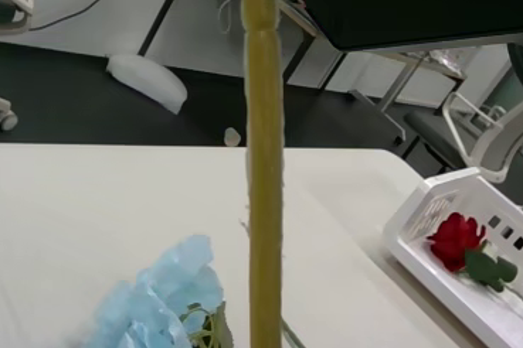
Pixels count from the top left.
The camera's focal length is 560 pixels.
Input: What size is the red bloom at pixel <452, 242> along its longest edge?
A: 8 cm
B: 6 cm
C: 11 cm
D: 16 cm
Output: A
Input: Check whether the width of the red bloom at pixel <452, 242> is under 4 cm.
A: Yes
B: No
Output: B
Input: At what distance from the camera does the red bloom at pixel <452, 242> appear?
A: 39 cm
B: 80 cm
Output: B
